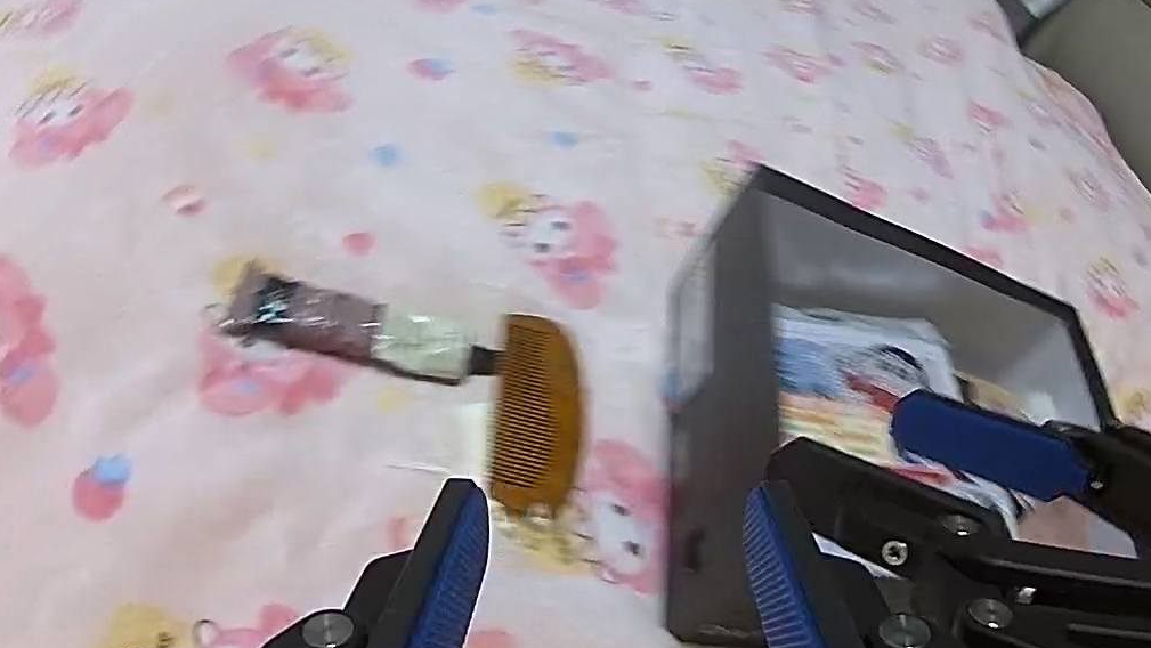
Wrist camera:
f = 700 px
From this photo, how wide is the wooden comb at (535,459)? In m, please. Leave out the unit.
0.044
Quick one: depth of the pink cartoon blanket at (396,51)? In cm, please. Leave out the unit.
47.8
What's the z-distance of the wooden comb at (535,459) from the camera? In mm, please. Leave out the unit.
331
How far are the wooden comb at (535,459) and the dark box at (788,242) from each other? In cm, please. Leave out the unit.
20.0
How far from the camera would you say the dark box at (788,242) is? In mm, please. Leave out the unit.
411
